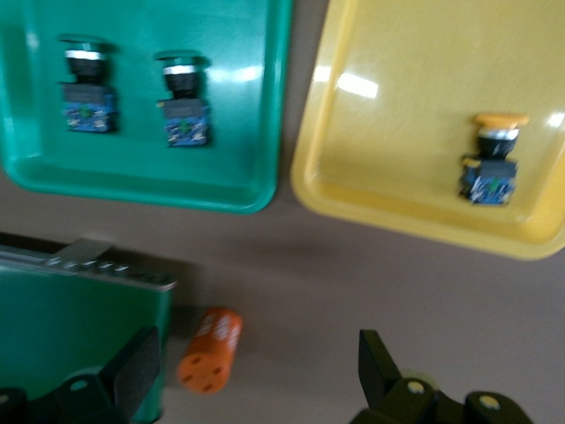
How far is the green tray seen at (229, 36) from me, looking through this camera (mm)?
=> Looks like 296mm.
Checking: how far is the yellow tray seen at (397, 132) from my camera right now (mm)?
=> 314mm or so.
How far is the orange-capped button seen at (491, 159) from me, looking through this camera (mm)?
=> Roughly 296mm from the viewpoint.
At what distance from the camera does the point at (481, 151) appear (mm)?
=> Estimated at 301mm.
